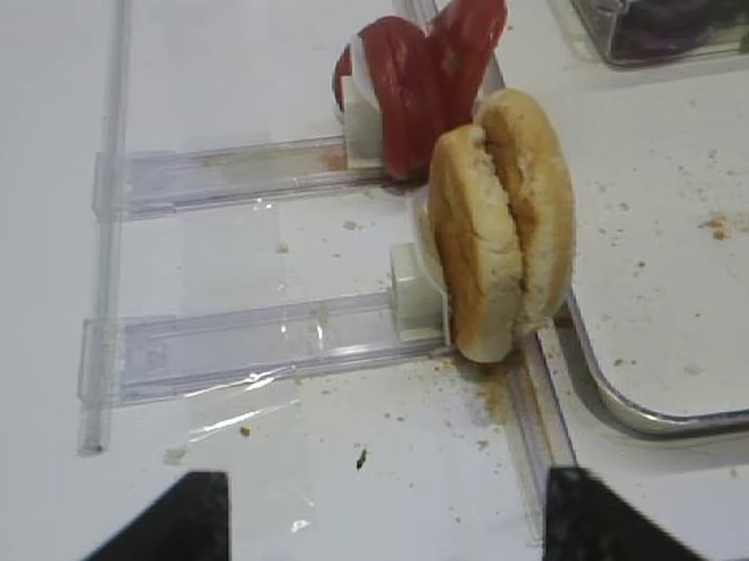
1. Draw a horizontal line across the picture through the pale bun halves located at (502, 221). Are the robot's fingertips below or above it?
below
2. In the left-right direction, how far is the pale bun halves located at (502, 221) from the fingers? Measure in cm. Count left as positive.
-4.0
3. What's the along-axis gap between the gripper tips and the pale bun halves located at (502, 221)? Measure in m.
0.148
